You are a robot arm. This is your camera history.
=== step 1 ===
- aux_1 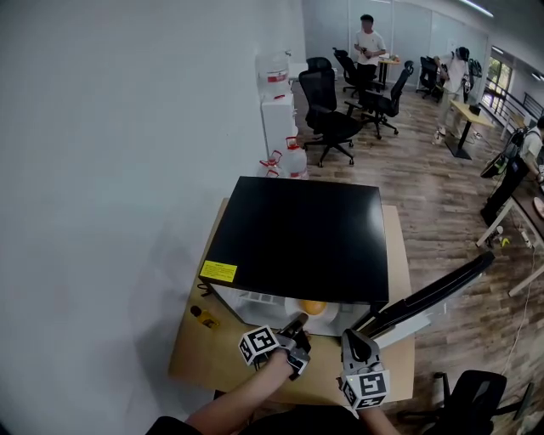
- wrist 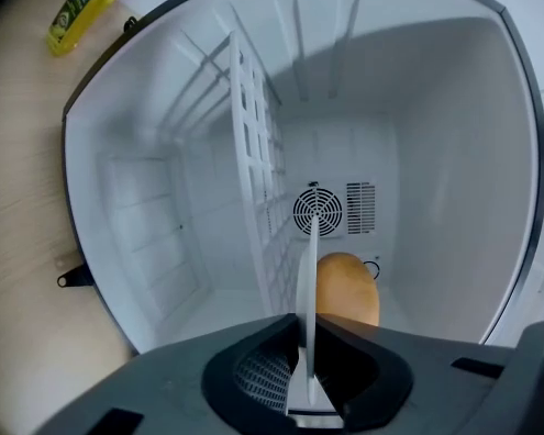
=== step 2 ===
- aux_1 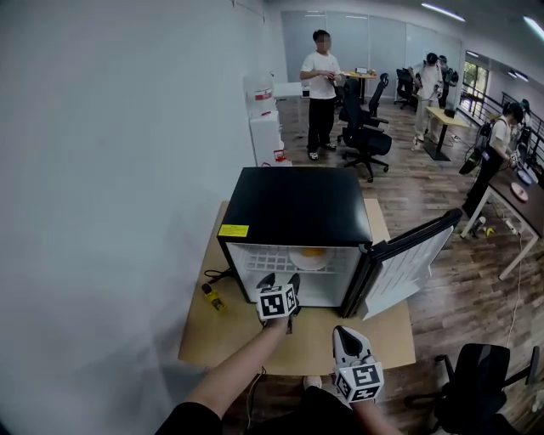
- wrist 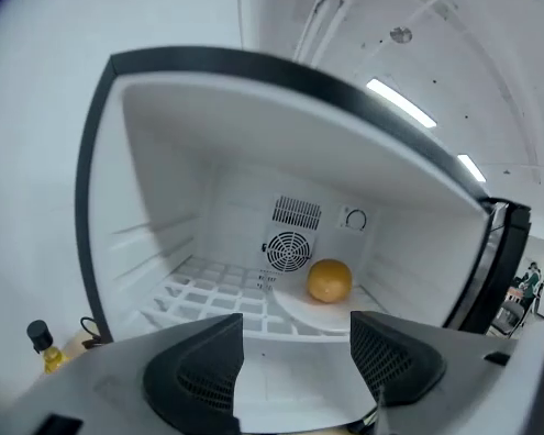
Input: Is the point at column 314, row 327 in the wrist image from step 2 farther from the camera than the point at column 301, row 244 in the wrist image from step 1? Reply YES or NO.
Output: NO.
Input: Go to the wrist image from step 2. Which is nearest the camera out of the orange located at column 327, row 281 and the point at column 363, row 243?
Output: The orange located at column 327, row 281.
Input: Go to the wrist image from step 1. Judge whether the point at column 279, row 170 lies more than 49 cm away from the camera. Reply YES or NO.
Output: NO.
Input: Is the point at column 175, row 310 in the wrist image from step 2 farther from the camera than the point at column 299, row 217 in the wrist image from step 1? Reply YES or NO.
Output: NO.
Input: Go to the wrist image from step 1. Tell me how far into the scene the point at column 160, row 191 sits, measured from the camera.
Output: 25.1 cm.
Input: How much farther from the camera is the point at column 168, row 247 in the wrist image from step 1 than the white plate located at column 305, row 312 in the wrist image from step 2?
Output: 6.3 cm.
